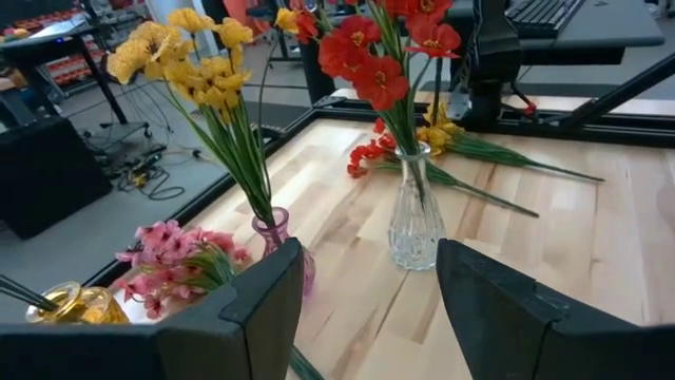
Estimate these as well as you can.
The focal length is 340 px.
[request] What horizontal-and-vertical displacement aligns the gripper with the yellow vase @ 88,304?
A: right 25.7 cm, down 15.9 cm
B: left 25.7 cm, up 15.9 cm
C: right 25.7 cm, up 15.9 cm
D: left 25.7 cm, down 15.9 cm
[reply] D
[request] Before grasping the purple vase @ 280,212, does the gripper need to go left?
A: No
B: Yes
[reply] B
[request] How far must the end effector move forward until its tips are level with the purple vase @ 280,212?
A: 3.5 cm
B: 6.4 cm
C: 21.6 cm
D: 11.7 cm
[reply] C
